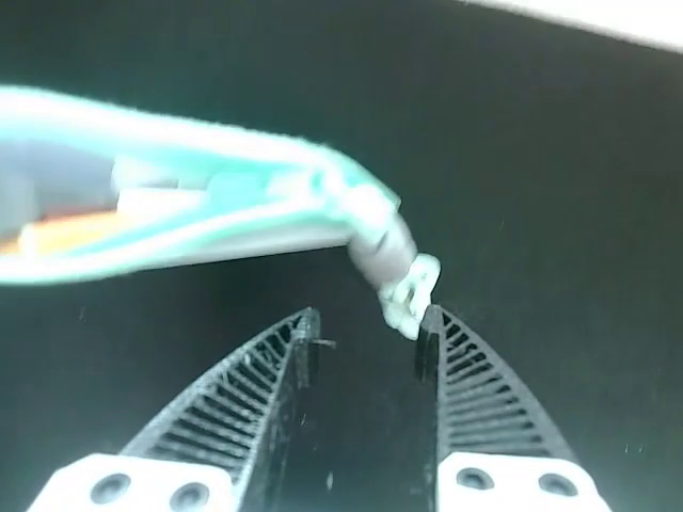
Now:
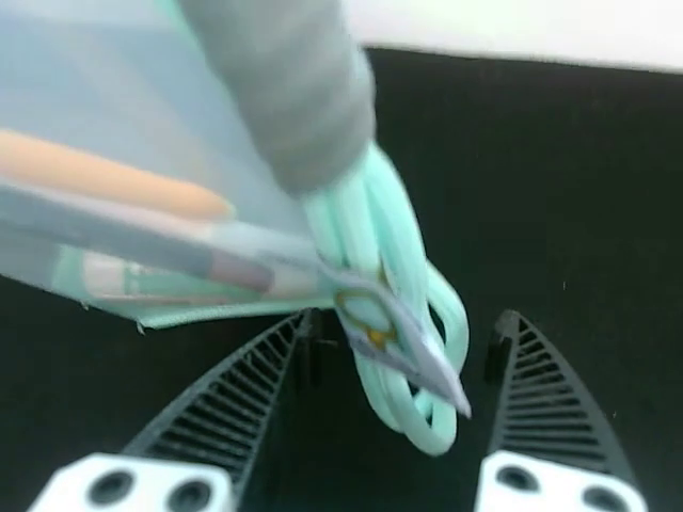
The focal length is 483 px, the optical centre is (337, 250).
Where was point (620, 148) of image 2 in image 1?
[559, 93]
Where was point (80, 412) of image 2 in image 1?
[181, 286]
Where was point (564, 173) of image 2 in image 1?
[515, 112]
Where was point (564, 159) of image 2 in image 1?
[517, 99]
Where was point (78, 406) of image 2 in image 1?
[178, 282]
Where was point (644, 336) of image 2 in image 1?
[541, 242]
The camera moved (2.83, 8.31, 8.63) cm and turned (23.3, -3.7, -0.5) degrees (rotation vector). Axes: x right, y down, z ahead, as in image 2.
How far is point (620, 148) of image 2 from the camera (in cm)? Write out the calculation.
Same point in image 1: (559, 93)
Lens distortion: small
Without the rotation = (559, 93) rotated by (-23.3, 3.7, 0.5) degrees = (588, 295)
Shift in y = 295 - 148 = 147 px
Pixels from centre = 295 - 250 = 45 px
Depth = (focal length · move down - pixels from centre · move ahead) / shift = (483 · 8.31 - 45 · 8.63) / 147 = (4013.73 - 388.35) / 147 = 3625.38 / 147 = 24.7 cm
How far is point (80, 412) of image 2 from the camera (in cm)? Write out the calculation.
Same point in image 1: (181, 286)
Lens distortion: small
Without the rotation = (181, 286) rotated by (-23.3, 3.7, 0.5) degrees = (197, 498)
Shift in x = 197 - 80 = 117 px
Pixels from centre = 197 - 337 = -140 px
Depth = (focal length · move right - pixels from centre · move ahead) / shift = (483 · 2.83 - (-140) · 8.63) / 117 = (1366.89 - (-1208.2)) / 117 = 2575.09 / 117 = 22.0 cm
